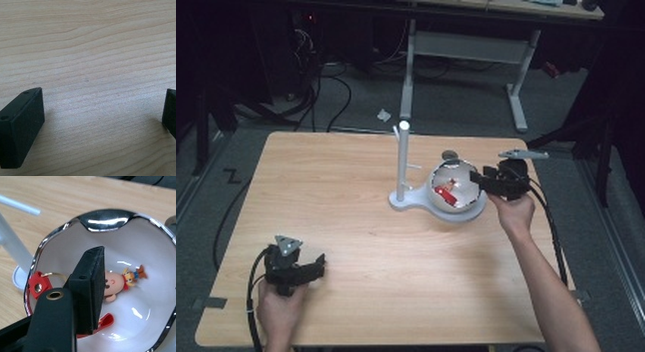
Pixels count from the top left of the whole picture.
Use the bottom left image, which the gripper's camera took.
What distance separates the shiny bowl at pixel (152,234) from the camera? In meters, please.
0.168 m

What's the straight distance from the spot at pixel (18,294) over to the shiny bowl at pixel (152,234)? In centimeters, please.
20.1 cm

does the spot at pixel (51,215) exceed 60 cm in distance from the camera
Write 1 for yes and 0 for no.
0

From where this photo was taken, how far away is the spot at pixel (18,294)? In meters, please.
0.288 m

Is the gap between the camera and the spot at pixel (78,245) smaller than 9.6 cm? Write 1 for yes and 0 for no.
0

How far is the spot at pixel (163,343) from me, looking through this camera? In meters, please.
0.131 m

